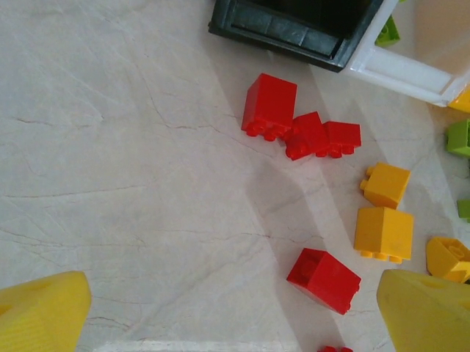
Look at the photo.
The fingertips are 5.2 inches off the table.
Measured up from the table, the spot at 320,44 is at 1.5 inches.
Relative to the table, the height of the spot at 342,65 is 1.3 inches.
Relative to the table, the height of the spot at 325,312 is 0.0 inches.
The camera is 8.8 inches above the table.
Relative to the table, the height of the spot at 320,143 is 1.2 inches.
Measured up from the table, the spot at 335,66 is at 1.2 inches.
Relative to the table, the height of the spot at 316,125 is 1.2 inches.
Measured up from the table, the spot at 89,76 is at 0.0 inches.
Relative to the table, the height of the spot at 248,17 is 1.5 inches.
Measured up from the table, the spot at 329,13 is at 0.7 inches.
